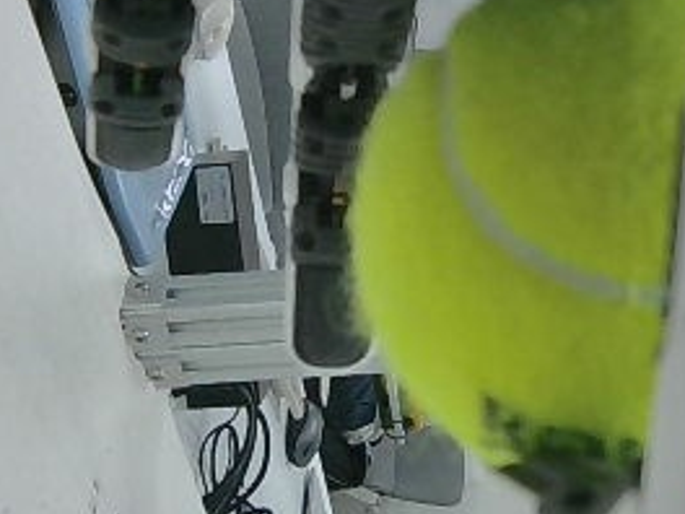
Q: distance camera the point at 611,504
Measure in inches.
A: 3.9 in
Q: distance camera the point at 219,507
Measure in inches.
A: 37.1 in
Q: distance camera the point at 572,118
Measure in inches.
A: 4.0 in
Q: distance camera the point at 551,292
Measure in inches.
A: 4.1 in
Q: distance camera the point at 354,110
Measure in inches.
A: 7.5 in
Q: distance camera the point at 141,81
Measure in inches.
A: 7.9 in
